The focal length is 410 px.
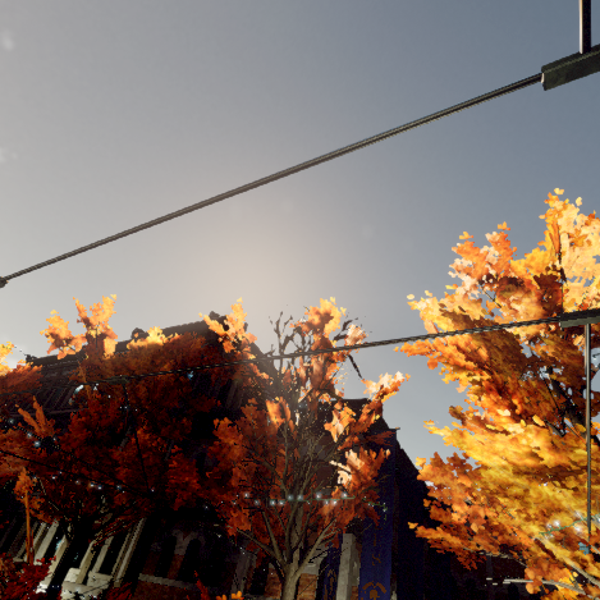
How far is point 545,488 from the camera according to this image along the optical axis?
4.94 meters

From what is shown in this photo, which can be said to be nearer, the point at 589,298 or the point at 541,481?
the point at 541,481

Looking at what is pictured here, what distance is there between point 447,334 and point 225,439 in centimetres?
585

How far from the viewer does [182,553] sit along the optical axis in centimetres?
1223

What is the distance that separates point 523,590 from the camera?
20729 mm

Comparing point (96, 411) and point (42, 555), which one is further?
point (42, 555)

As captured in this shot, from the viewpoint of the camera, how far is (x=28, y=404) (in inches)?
905

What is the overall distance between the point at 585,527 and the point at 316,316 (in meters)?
5.94

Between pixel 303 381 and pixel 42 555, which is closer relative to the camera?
pixel 303 381

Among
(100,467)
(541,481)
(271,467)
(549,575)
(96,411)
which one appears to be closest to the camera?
(541,481)

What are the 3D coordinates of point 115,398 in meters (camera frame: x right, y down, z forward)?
(-4.79, 2.58, 10.43)

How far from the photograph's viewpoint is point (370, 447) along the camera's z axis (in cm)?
1190

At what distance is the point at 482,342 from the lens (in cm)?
614

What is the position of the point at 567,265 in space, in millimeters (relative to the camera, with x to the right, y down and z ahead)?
(4419, -550, 6893)

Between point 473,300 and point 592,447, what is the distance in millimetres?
2769

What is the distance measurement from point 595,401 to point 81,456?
9.73 m

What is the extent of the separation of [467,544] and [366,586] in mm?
4701

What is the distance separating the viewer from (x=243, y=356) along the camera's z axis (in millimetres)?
9910

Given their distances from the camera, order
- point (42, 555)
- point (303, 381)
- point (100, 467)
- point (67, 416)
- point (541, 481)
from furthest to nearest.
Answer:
point (67, 416), point (42, 555), point (100, 467), point (303, 381), point (541, 481)

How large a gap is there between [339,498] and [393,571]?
741cm

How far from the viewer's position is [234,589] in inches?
420

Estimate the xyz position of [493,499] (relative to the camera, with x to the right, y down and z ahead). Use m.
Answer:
(2.71, 2.82, 5.70)

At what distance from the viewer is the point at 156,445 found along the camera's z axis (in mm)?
9573
